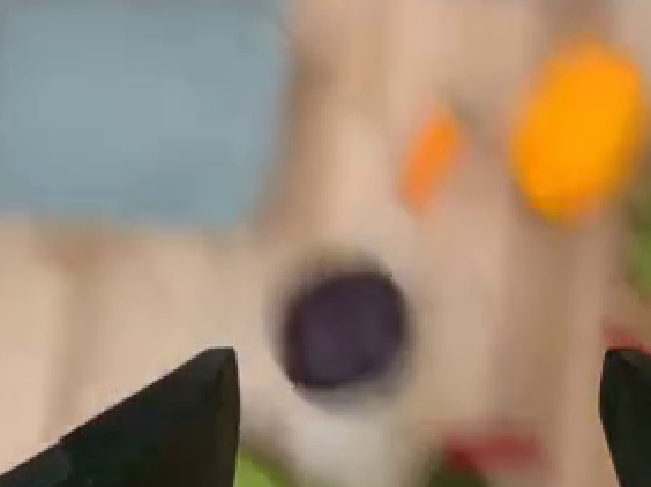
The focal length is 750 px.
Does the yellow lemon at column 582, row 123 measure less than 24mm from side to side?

nope

